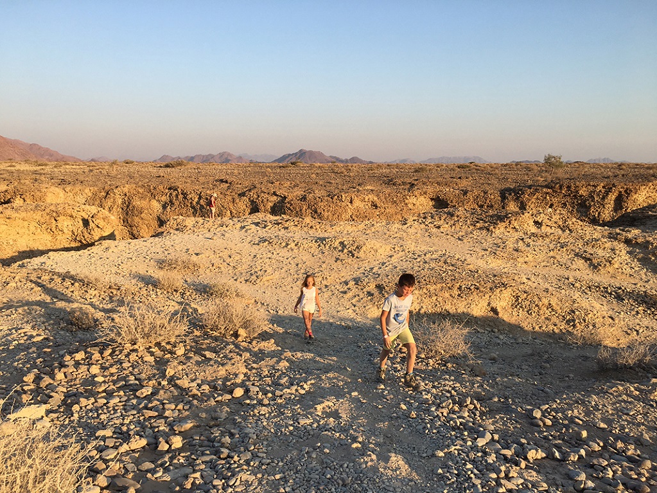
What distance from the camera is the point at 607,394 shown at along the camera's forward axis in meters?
4.76

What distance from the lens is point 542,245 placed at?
1192 cm

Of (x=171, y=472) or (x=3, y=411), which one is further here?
(x=3, y=411)

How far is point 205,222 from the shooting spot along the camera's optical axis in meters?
14.0

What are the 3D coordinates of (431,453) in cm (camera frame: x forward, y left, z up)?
(363, -85, -171)

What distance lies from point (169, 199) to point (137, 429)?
1485 cm

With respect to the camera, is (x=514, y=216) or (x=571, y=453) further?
(x=514, y=216)

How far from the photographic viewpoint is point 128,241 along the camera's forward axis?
12.6 m

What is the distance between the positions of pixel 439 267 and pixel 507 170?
2397 cm

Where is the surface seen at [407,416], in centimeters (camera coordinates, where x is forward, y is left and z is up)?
(429, -77, -166)

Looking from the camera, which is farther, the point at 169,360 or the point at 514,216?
the point at 514,216

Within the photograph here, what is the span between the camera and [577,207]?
1490 cm

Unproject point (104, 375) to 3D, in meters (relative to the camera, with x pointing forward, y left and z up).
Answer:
(4.75, 2.43, -1.39)

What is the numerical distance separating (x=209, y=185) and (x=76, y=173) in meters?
13.0

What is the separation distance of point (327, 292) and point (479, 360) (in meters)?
3.90

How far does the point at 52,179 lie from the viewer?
867 inches

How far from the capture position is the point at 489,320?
8.42 metres

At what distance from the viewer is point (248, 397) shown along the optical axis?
452 centimetres

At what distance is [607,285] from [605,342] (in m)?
2.89

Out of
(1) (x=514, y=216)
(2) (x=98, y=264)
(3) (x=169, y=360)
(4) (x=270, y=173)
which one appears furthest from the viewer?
(4) (x=270, y=173)

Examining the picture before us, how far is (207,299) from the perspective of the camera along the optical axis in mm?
8701

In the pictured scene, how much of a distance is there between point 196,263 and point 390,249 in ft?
16.1

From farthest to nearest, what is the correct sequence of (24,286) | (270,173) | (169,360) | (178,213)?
(270,173) > (178,213) > (24,286) > (169,360)
